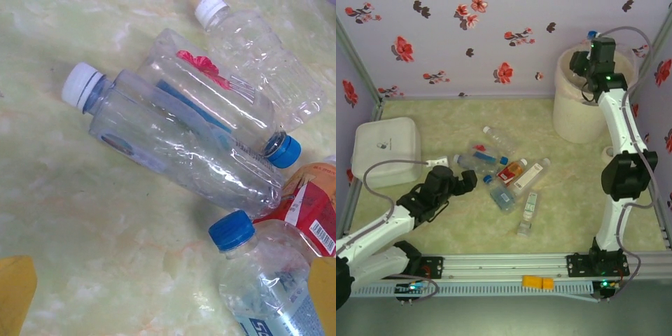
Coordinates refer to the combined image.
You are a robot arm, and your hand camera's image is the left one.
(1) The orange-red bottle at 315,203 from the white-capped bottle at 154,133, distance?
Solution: Around 13.9cm
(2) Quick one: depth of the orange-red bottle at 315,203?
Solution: Around 21.6cm
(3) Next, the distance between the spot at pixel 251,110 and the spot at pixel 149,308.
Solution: Around 16.9cm
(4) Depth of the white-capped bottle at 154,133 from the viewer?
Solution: Around 18.6cm
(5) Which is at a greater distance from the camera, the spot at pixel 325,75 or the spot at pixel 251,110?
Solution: The spot at pixel 325,75
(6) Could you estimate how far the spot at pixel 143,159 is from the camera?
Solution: Around 19.7cm
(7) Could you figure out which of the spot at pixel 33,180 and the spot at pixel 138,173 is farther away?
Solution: The spot at pixel 138,173
